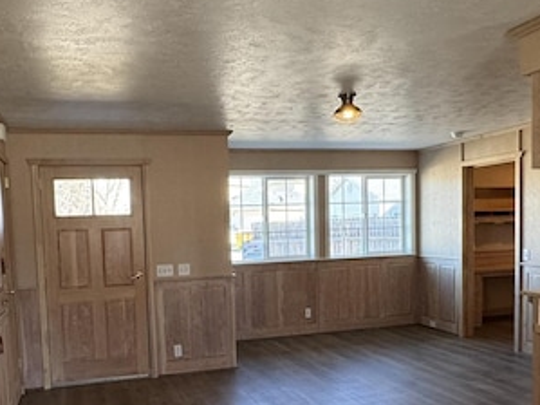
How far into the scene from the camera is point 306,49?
3125 millimetres

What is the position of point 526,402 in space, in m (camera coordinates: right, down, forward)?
(2.01, 1.59, 4.32)

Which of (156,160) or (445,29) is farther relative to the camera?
(156,160)

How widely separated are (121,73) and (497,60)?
226cm

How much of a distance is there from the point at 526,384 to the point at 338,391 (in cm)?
162

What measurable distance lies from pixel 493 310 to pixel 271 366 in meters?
4.01

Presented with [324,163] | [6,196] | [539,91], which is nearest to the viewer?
[539,91]

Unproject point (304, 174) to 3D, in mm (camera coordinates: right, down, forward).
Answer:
(429, -333, 7295)

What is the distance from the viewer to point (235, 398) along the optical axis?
4560 millimetres

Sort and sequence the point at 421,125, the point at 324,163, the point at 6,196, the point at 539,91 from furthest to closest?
the point at 324,163 → the point at 421,125 → the point at 6,196 → the point at 539,91

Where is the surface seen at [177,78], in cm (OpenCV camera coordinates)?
(-60, -78, 360)

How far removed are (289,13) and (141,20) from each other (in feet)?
2.21

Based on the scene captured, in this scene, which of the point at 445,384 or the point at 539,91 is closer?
the point at 539,91

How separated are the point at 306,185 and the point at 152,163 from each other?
2.58 metres

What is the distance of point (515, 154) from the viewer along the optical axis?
613 centimetres

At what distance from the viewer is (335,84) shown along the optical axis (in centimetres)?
391

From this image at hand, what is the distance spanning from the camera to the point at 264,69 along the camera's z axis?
3.48 metres

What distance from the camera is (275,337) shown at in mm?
6988

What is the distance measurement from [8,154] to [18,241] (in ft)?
2.61

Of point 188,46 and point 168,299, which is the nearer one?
point 188,46

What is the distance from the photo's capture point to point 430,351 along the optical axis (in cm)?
609

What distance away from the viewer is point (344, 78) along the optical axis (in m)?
3.78

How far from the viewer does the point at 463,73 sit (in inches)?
148
